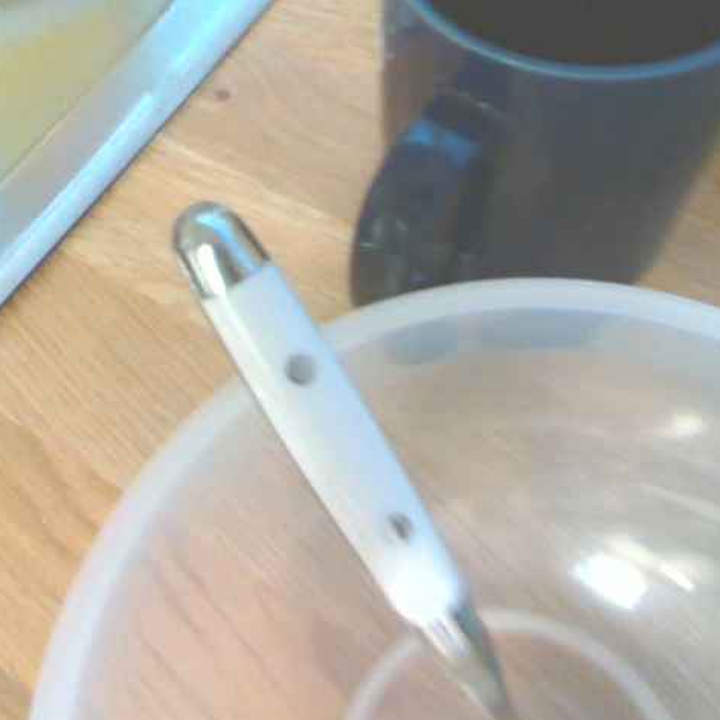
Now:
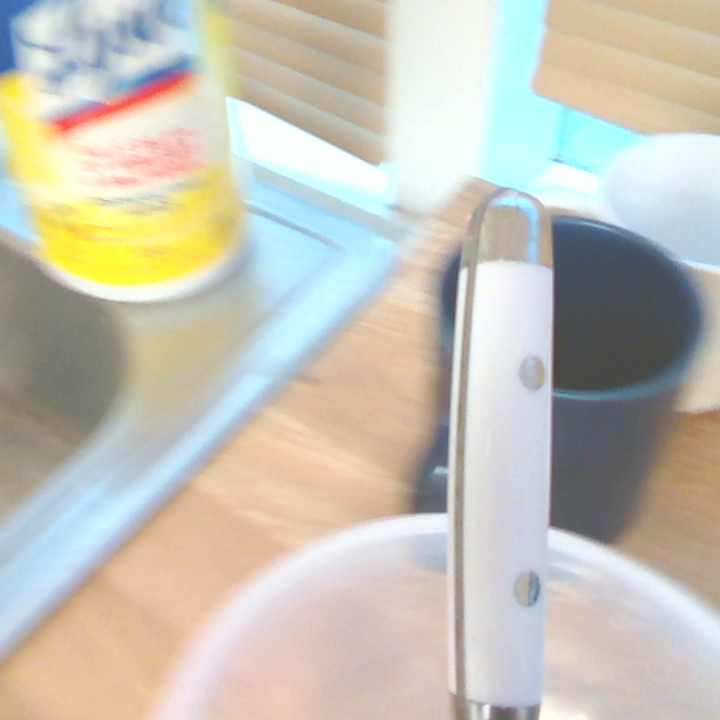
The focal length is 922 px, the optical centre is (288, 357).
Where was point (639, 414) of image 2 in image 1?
[701, 96]
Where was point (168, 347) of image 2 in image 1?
[19, 63]
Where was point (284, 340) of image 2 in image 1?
[178, 42]
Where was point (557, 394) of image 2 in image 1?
[575, 75]
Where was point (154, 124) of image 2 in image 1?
out of view
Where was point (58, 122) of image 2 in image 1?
out of view
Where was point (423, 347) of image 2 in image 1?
[368, 34]
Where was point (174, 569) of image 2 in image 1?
[51, 370]
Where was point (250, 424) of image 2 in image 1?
[140, 164]
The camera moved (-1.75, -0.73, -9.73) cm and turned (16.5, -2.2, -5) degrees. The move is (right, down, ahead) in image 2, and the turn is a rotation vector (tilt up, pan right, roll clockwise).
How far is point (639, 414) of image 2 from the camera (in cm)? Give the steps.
Match in image 1: (701, 96)
Lens distortion: small
With the camera's turn undone = (701, 96) rotated by (-16.5, 2.2, 5) degrees = (739, 403)
Parallax in x = 739 - 639 = 100 px
Pixels from centre = 739 - 288 = 451 px
Depth = (focal length * move right - pixels from centre * move ahead) / parallax = (922 * (-1.75) - 451 * (-9.73)) / 100 = (-1613.5 - (-4388.23)) / 100 = 2774.73 / 100 = 27.7 cm
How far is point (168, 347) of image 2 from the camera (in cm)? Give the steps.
Match in image 1: (19, 63)
Lens distortion: small
With the camera's turn undone = (19, 63) rotated by (-16.5, 2.2, 5) degrees = (83, 320)
Parallax in x = 83 - 168 = -85 px
Pixels from centre = 83 - 288 = -205 px
Depth = (focal length * move right - pixels from centre * move ahead) / parallax = (922 * (-1.75) - (-205) * (-9.73)) / (-85) = (-1613.5 - 1994.65) / (-85) = -3608.15 / (-85) = 42.4 cm
